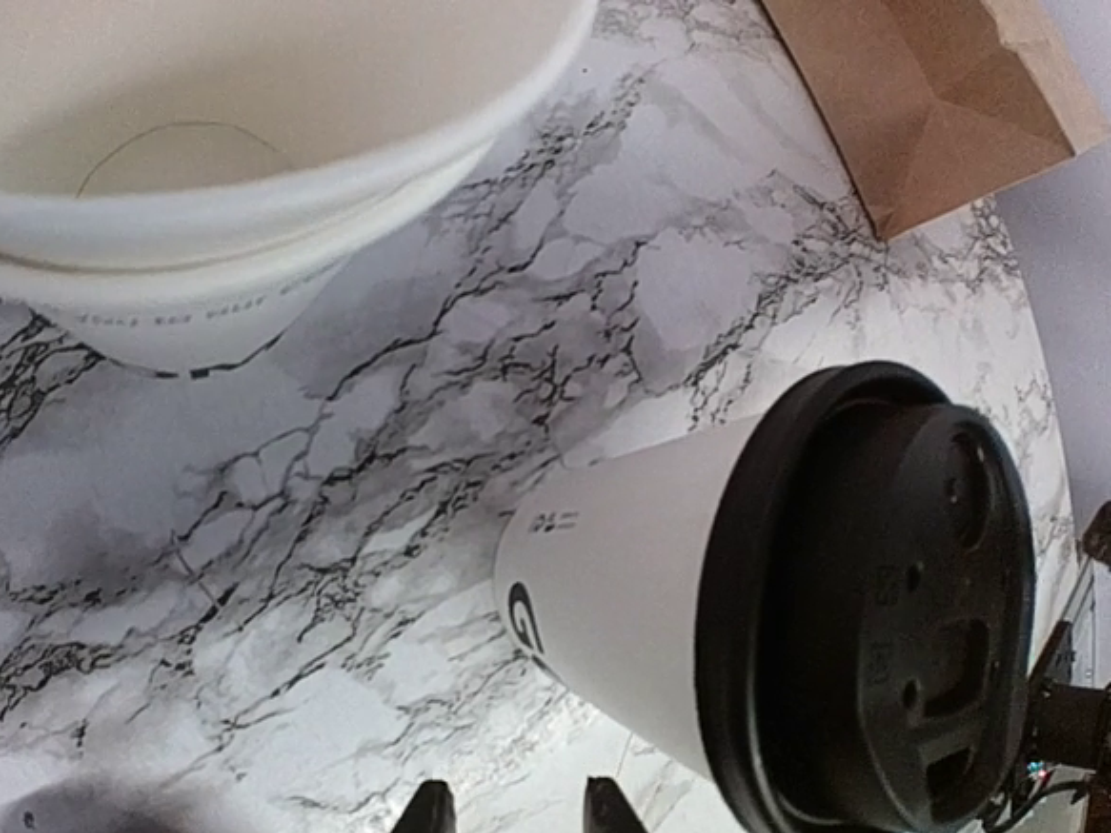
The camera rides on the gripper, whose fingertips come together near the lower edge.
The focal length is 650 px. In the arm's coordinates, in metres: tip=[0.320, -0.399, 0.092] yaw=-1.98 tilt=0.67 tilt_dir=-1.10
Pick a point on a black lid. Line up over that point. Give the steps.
Black lid: at (868, 582)
Where the gripper would land: (384, 687)
Gap right in the picture ≈ 0.029 m
Gap up in the picture ≈ 0.036 m
Picture right, in the arm's axes = (cos(yaw), sin(yaw)) = (cos(-1.98), sin(-1.98)) = (-0.398, -0.917)
Picture up, in the arm's axes = (-sin(yaw), cos(yaw)) = (0.917, -0.398)
Move = gap right × picture right + gap up × picture up = 0.029 × (-0.398, -0.917) + 0.036 × (0.917, -0.398) = (0.021, -0.041) m
New position = tip + move = (0.320, -0.399) + (0.021, -0.041) = (0.341, -0.440) m
Length of the move = √(0.021² + (-0.041)²) = 0.046 m
Lined up to begin with (within 0.02 m)? 0.046 ≥ 0.02, so no
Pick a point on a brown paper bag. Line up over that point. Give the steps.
Brown paper bag: at (951, 100)
Where the gripper would land: (384, 687)
Gap right in the picture ≈ 0.241 m
Gap up in the picture ≈ 0.234 m
Picture right, in the arm's axes = (cos(yaw), sin(yaw)) = (cos(-1.98), sin(-1.98)) = (-0.398, -0.917)
Picture up, in the arm's axes = (-sin(yaw), cos(yaw)) = (0.917, -0.398)
Move = gap right × picture right + gap up × picture up = 0.241 × (-0.398, -0.917) + 0.234 × (0.917, -0.398) = (0.119, -0.314) m
New position = tip + move = (0.320, -0.399) + (0.119, -0.314) = (0.439, -0.713) m
Length of the move = √(0.119² + (-0.314)²) = 0.336 m
Lined up to begin with (within 0.02 m)? 0.336 ≥ 0.02, so no
